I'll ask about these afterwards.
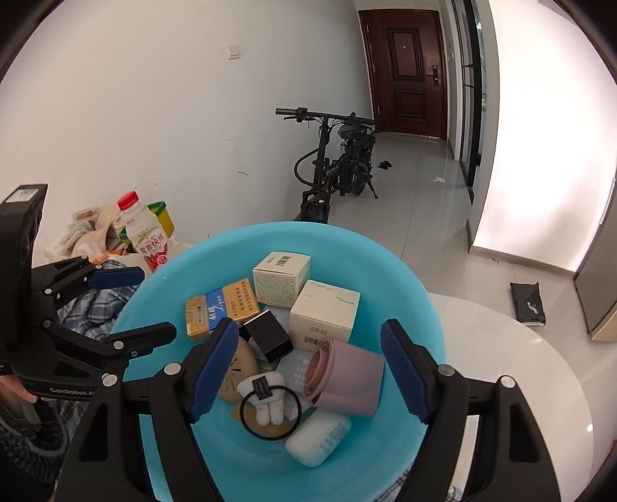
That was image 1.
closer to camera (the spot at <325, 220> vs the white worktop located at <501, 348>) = the white worktop located at <501, 348>
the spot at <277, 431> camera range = 0.170 m
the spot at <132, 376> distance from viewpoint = 0.165 m
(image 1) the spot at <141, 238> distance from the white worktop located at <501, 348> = 0.570 m
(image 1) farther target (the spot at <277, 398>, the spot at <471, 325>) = the spot at <471, 325>
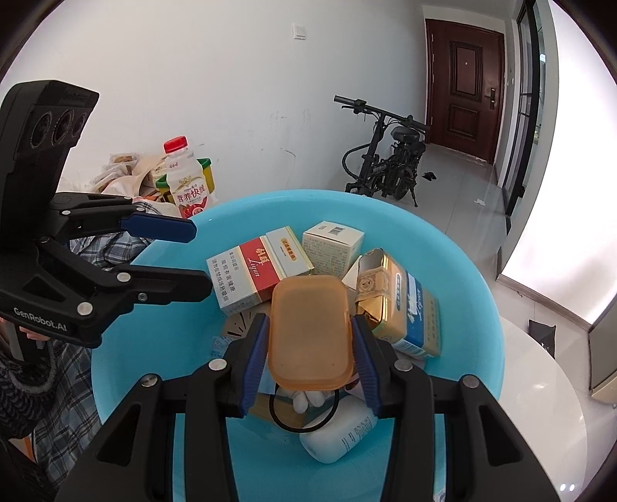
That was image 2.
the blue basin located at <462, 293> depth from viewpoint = 0.151 m
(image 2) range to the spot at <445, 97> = 2.478 m
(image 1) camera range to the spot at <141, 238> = 0.332 m
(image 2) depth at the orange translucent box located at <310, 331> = 0.110 m
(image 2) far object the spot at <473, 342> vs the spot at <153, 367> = the spot at <153, 367>
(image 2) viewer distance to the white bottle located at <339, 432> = 0.138 m
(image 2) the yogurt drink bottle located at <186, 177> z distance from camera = 0.330 m
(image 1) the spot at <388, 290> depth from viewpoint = 0.203 m
